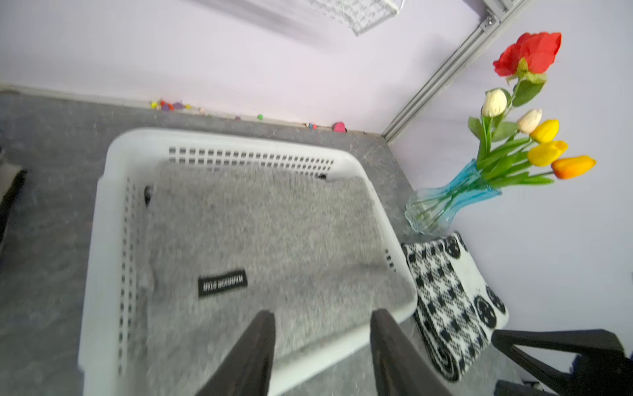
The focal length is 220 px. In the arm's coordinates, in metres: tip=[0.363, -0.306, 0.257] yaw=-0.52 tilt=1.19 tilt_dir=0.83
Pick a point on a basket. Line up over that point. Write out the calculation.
Basket: pixel (115, 377)
Spot straight below the gripper: (235, 352)
Error right in the image ≈ -0.081 m
Error up in the image ≈ -0.018 m
Image right, in the arm's axes = (cos(yaw), sin(yaw)) = (cos(-0.52), sin(-0.52)) = (0.868, -0.497)
Image up, in the arm's axes = (-sin(yaw), cos(yaw)) = (0.497, 0.868)
Move = error right · image right + error up · image up = -0.081 · (0.868, -0.497) + (-0.018) · (0.497, 0.868) = (-0.079, 0.025) m
Target = tip + move = (0.363, -0.306) + (-0.079, 0.025) = (0.284, -0.281) m
Distance to move = √((-0.079)² + 0.025²) = 0.083 m
Lined up already (within 0.02 m)? 0.083 ≥ 0.02, so no
